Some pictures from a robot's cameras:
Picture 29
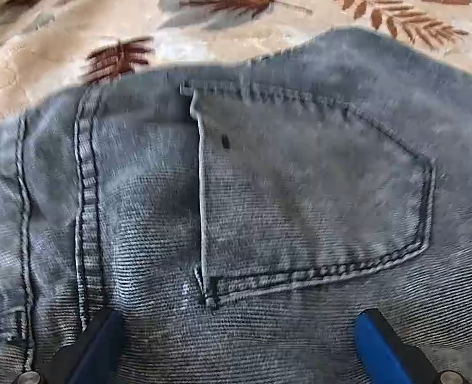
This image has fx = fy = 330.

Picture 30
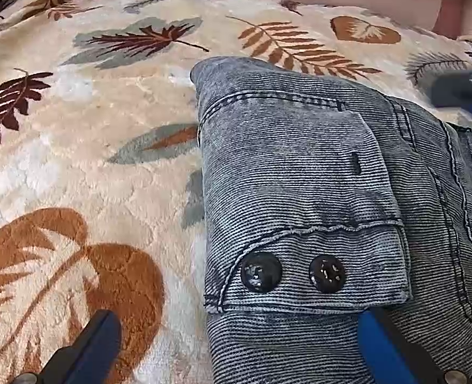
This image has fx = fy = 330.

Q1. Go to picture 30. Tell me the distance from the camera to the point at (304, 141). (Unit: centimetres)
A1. 14.8 cm

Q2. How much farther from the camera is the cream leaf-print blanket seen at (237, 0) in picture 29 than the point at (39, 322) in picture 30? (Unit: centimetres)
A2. 16.2 cm

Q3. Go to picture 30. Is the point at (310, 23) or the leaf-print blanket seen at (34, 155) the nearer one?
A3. the leaf-print blanket seen at (34, 155)

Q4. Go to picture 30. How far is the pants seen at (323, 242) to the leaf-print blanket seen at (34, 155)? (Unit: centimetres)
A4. 19.5 cm

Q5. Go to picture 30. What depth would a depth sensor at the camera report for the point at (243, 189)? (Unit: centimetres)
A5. 12.9 cm

